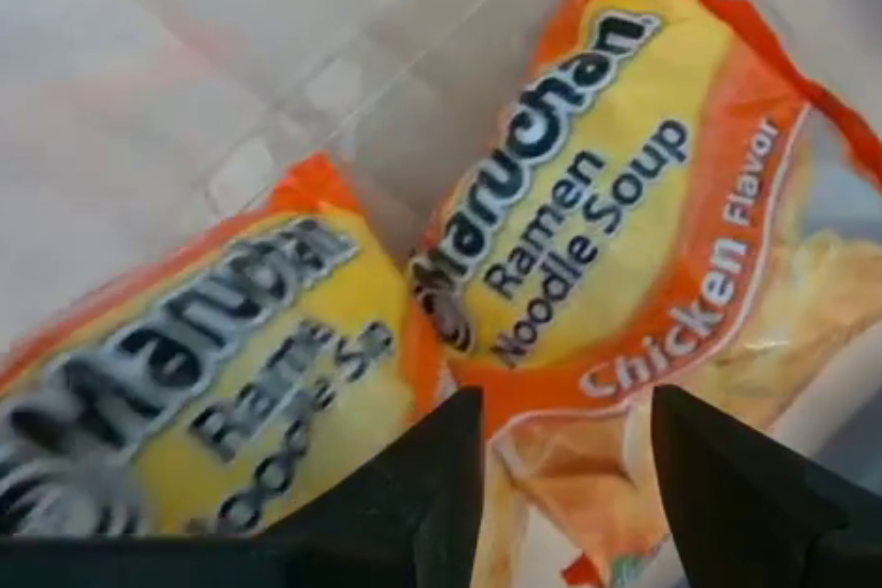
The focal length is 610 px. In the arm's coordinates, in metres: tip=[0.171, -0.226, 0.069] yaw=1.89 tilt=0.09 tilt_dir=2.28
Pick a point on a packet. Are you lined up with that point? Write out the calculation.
Packet: at (686, 230)
Going straight down, the gripper lands at: (558, 357)
Offset right in the picture ≈ 0.026 m
Offset up in the picture ≈ 0.027 m
Picture right, in the arm's axes = (cos(yaw), sin(yaw)) = (cos(1.89), sin(1.89)) = (-0.314, 0.949)
Picture up, in the arm's axes = (-sin(yaw), cos(yaw)) = (-0.949, -0.314)
Move = offset right × picture right + offset up × picture up = 0.026 × (-0.314, 0.949) + 0.027 × (-0.949, -0.314) = (-0.034, 0.016) m
Goal = tip + move = (0.171, -0.226) + (-0.034, 0.016) = (0.137, -0.210) m
Distance to move = √((-0.034)² + 0.016²) = 0.038 m
Lined up (within 0.02 m)? 0.038 ≥ 0.02, so no
